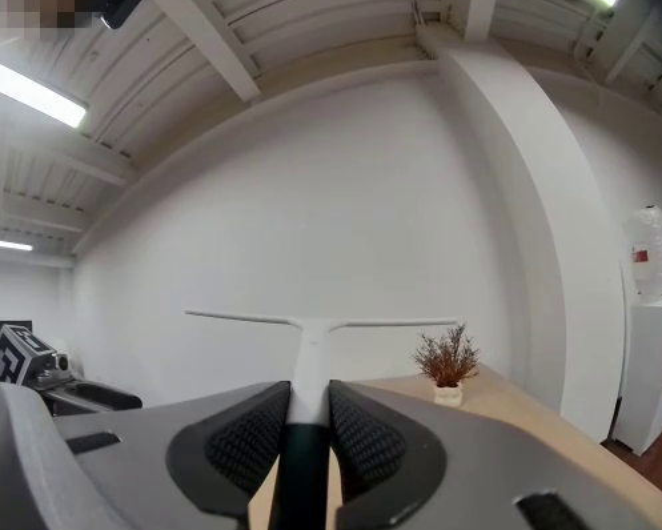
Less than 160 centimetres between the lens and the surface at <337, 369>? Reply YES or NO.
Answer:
YES.
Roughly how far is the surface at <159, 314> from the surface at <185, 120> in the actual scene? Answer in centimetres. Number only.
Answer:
183.6
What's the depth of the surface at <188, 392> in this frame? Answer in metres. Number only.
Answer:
1.176
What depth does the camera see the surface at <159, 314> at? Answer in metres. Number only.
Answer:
1.323
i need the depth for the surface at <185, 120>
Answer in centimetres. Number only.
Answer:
141.3
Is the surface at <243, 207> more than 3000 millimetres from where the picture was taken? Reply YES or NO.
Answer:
NO.
